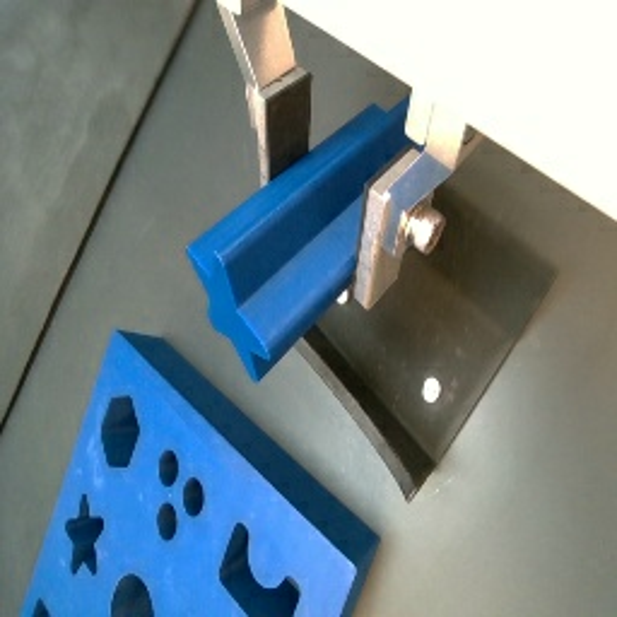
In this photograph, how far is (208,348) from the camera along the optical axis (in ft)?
1.048

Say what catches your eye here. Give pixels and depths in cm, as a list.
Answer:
- fixture [444, 362]: 22.8 cm

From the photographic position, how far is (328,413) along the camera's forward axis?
0.265 meters

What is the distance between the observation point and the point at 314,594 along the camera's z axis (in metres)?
0.205

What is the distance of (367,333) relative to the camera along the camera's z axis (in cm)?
25.2

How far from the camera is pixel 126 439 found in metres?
0.311

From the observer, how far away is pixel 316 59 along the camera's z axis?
0.305 m

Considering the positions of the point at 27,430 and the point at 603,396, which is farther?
the point at 27,430

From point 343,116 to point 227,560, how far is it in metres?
0.248

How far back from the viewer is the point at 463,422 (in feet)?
0.727

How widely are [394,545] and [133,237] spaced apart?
31.6 cm

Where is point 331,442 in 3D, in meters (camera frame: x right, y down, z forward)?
(0.021, 0.068, 0.262)

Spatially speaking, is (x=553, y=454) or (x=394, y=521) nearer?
(x=553, y=454)

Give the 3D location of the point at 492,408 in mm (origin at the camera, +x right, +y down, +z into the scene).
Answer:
(112, 43, 220)

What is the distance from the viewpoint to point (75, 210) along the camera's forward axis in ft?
1.300

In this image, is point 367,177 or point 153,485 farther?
point 153,485

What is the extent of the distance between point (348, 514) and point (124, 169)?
0.341m

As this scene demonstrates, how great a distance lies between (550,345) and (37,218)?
1.510 feet
